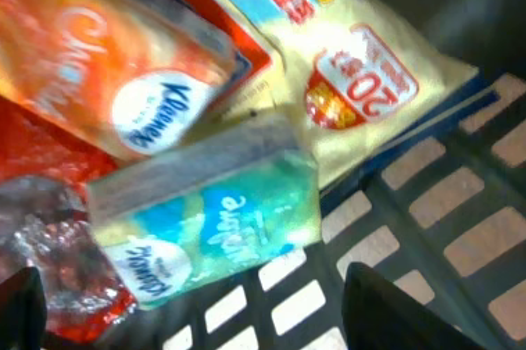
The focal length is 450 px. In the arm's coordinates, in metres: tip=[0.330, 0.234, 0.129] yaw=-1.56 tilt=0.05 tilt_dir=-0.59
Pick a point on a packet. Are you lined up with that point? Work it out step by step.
Packet: at (203, 211)
Spot straight below the gripper: (191, 180)
Error right in the image ≈ 0.004 m
Error up in the image ≈ -0.009 m
Image right, in the arm's axes = (cos(yaw), sin(yaw)) = (cos(-1.56), sin(-1.56)) = (0.011, -1.000)
Image up, in the arm's axes = (-sin(yaw), cos(yaw)) = (1.000, 0.011)
Move = error right · image right + error up · image up = 0.004 · (0.011, -1.000) + (-0.009) · (1.000, 0.011) = (-0.009, -0.004) m
Target = tip + move = (0.330, 0.234) + (-0.009, -0.004) = (0.321, 0.230) m
Length of the move = √((-0.009)² + (-0.004)²) = 0.010 m
Lined up (within 0.02 m)? 0.010 < 0.02, so yes
